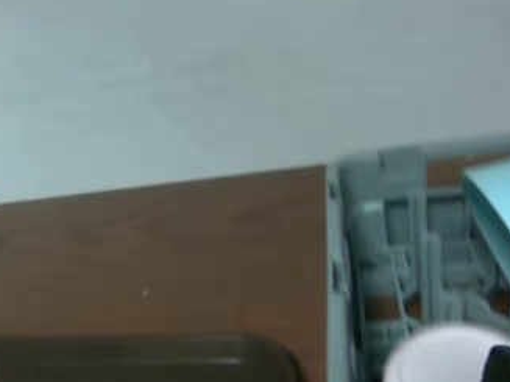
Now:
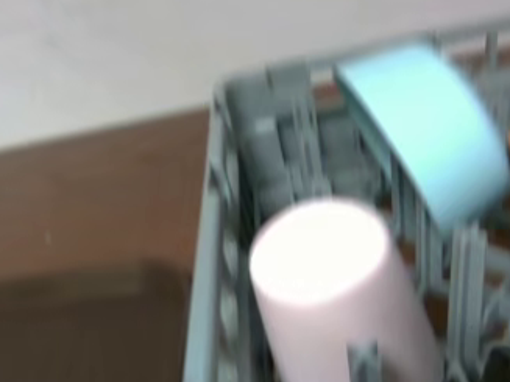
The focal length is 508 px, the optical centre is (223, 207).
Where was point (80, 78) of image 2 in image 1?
[181, 134]
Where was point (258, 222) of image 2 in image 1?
[362, 308]
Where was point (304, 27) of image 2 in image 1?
[410, 100]
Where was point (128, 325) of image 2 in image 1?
out of view
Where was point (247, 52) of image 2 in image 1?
[348, 120]
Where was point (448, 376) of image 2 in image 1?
out of view
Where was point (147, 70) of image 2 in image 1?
[247, 131]
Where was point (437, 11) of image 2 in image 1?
out of view
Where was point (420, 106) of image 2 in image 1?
out of view
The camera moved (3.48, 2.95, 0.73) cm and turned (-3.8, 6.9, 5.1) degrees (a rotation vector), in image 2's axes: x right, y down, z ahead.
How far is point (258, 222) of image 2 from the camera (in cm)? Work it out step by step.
Same point in image 1: (362, 308)
Lens distortion: small
With the camera's turn undone = (362, 308) rotated by (3.8, -6.9, -5.1) degrees = (304, 262)
Disparity in x = 304 - 258 = 46 px
Pixels from centre = 304 - 223 = 81 px
Depth = (focal length × move right - pixels from centre × move ahead) / disparity = (508 × 3.48 - 81 × 0.73) / 46 = (1767.84 - 59.13) / 46 = 1708.71 / 46 = 37.1 cm
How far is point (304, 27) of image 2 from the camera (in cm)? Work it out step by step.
Same point in image 1: (410, 100)
Lens distortion: small
With the camera's turn undone = (410, 100) rotated by (3.8, -6.9, -5.1) degrees = (334, 55)
Disparity in x = 334 - 304 = 30 px
Pixels from centre = 334 - 223 = 111 px
Depth = (focal length × move right - pixels from centre × move ahead) / disparity = (508 × 3.48 - 111 × 0.73) / 30 = (1767.84 - 81.03) / 30 = 1686.81 / 30 = 56.2 cm
